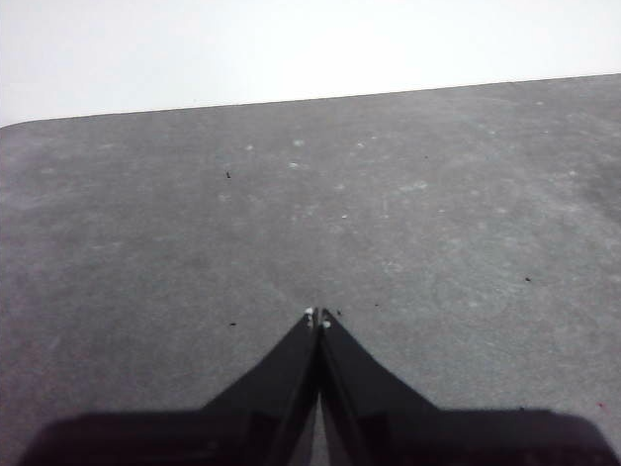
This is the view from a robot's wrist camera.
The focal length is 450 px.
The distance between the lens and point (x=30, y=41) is 65.1 cm.
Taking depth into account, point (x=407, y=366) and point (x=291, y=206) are 22.2 cm apart.
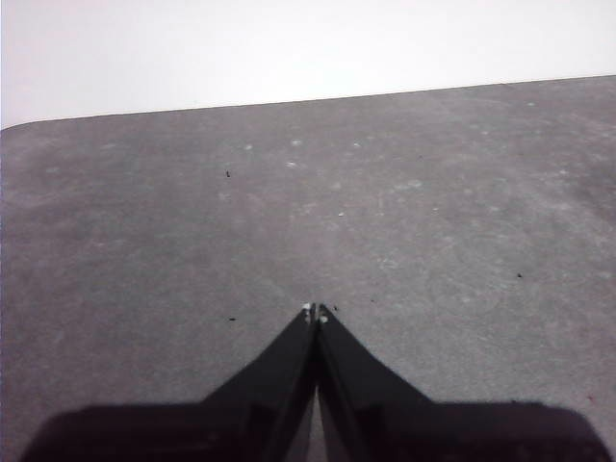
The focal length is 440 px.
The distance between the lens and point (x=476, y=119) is 65.7 cm.
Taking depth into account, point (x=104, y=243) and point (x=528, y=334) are 35.1 cm apart.
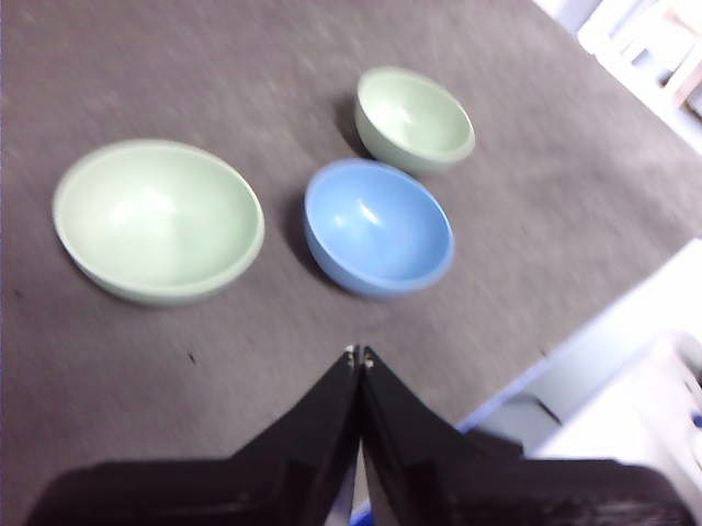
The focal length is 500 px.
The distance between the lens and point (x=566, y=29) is 100.5 cm.
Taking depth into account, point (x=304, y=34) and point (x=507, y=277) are 40.9 cm apart.
